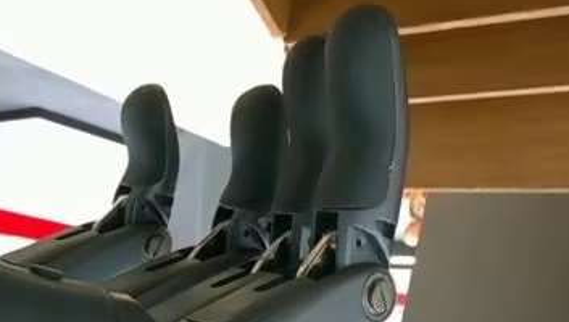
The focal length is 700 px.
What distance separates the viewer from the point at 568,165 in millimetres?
189

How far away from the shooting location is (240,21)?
451 mm

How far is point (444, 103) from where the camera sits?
8.32 inches

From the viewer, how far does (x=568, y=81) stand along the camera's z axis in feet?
0.552

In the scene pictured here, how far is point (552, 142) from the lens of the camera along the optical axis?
7.59 inches

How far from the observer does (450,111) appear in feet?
0.688

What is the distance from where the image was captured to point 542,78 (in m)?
0.172
